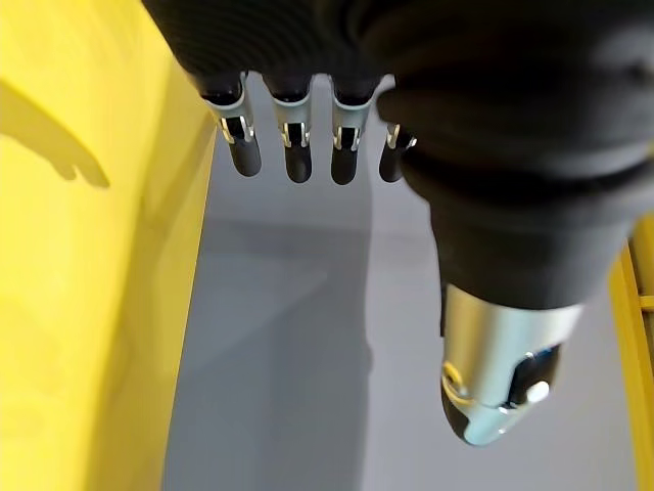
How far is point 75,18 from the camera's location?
0.151 metres

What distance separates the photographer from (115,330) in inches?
9.12

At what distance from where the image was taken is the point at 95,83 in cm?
17.6

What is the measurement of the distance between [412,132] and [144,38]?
260mm

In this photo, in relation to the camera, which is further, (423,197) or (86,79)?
(86,79)

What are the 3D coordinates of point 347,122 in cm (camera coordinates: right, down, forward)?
(0.5, -5.7, 13.3)

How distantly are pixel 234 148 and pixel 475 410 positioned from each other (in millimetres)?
142

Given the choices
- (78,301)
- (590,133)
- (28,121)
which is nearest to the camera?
(590,133)

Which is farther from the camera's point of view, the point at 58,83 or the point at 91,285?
the point at 91,285

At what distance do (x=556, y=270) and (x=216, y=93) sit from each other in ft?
0.378

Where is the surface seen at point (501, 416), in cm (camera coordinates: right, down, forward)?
(3.9, 3.8, 7.2)

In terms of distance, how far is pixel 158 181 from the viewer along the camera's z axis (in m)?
0.277

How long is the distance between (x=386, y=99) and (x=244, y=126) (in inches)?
3.67

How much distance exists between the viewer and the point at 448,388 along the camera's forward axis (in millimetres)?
76

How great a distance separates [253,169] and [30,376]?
0.511 feet

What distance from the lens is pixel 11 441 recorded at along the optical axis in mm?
147

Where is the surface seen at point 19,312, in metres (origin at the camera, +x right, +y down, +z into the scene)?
(-0.150, 0.028, 0.145)

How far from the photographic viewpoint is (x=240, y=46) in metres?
0.071

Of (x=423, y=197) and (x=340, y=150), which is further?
(x=340, y=150)

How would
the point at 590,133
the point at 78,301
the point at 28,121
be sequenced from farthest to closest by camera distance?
the point at 78,301
the point at 28,121
the point at 590,133

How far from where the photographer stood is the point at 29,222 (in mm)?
144

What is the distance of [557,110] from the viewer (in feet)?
0.138

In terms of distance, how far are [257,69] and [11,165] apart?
0.417 feet
